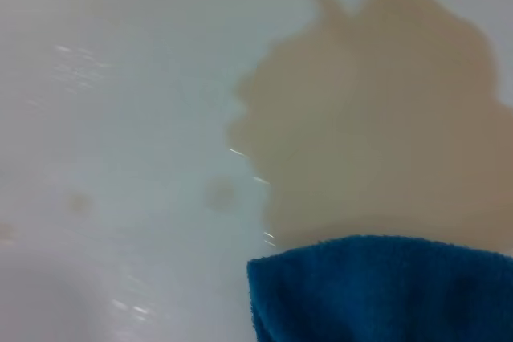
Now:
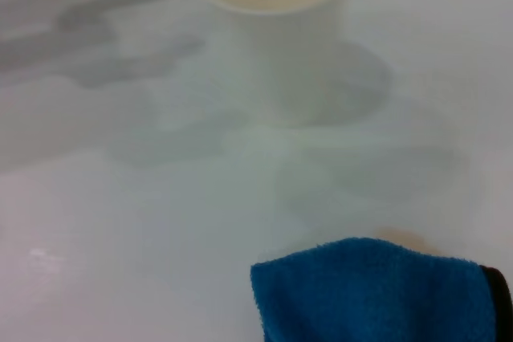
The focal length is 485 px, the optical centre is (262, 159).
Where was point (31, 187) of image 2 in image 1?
out of view
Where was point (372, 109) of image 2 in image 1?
out of view
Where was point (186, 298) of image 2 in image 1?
[184, 30]
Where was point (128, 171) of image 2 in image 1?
out of view
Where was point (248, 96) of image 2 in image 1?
out of view
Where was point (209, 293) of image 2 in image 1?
[207, 27]
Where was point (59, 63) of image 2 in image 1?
out of view
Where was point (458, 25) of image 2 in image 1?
out of view
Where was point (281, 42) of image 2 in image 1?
out of view
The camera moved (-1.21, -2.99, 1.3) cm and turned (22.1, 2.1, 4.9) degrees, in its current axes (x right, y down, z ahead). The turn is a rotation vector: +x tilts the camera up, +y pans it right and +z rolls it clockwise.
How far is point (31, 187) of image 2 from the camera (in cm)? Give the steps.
Same point in image 1: out of view, so can't triangulate
Depth ≈ 26.9 cm
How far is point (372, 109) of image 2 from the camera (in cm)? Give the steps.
Same point in image 1: out of view, so can't triangulate
Depth ≈ 28.6 cm
